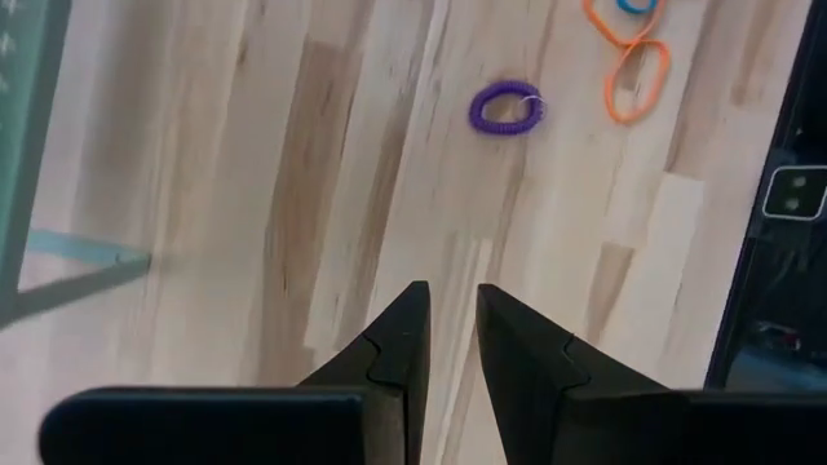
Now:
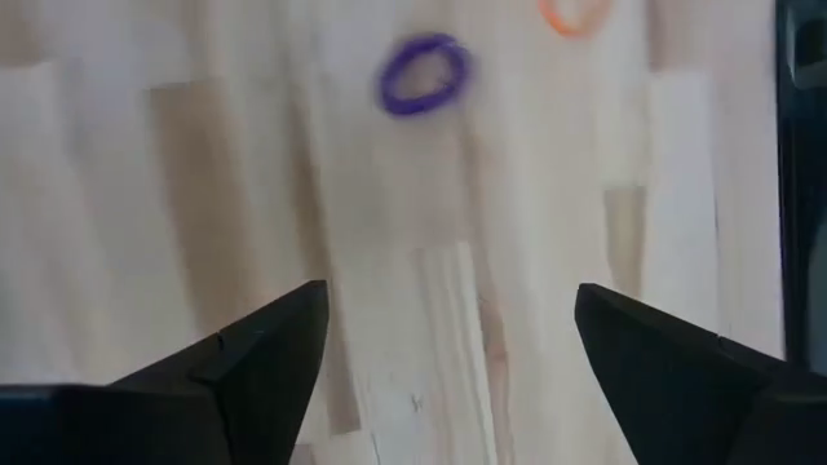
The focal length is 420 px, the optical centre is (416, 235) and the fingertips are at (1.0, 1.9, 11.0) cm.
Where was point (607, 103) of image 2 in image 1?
[627, 181]
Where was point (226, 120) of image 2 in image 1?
[354, 86]
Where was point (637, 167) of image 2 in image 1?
[633, 235]
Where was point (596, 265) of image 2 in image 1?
[579, 299]
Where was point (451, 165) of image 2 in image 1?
[501, 182]
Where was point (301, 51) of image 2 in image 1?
[428, 58]
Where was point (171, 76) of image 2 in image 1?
[330, 37]
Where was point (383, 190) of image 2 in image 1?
[446, 180]
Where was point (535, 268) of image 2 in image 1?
[533, 283]
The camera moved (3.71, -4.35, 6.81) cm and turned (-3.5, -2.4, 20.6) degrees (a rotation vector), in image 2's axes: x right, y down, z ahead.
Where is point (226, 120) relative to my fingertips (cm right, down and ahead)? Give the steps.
Same point in image 1: (354, 86)
Lens distortion: small
With the camera's turn undone = (354, 86) rotated by (3.5, 2.4, -20.6) degrees = (317, 87)
Parallax in x = 317 - 226 = 91 px
Pixels from centre = 317 - 416 = -99 px
Depth = (focal length * move right - pixels from centre * move ahead) / parallax = (420 * 3.71 - (-99) * 6.81) / 91 = (1558.2 - (-674.19)) / 91 = 2232.39 / 91 = 24.5 cm
Right of the camera = (x - centre x) * depth / focal length = (226 - 416) * 24.5 / 420 = -11.1 cm
Down from the camera = (y - centre y) * depth / focal length = (120 - 235) * 24.5 / 420 = -6.7 cm
From the fingertips = (right, down, depth) - fingertips = (-11.1, -6.7, 24.5) - (1.0, 1.9, 11.0) = (-12.1, -8.6, 13.5) cm
Would the fingertips close on that exact spot? no
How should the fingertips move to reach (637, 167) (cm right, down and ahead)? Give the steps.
Same point in image 1: (633, 235)
Lens distortion: small
With the camera's turn undone = (633, 235) rotated by (3.5, 2.4, -20.6) degrees = (638, 128)
Parallax in y = 128 - 167 = -39 px
Pixels from centre = 128 - 235 = -107 px
Depth = (focal length * move down - pixels from centre * move ahead) / parallax = (420 * (-4.35) - (-107) * 6.81) / (-39) = (-1827 - (-728.67)) / (-39) = -1098.33 / (-39) = 28.2 cm
Right of the camera: about 15.0 cm
Down from the camera: about -4.6 cm
From the fingertips = (right, down, depth) - fingertips = (15.0, -4.6, 28.2) - (1.0, 1.9, 11.0) = (14.0, -6.5, 17.2) cm
Would the fingertips close on that exact spot? no
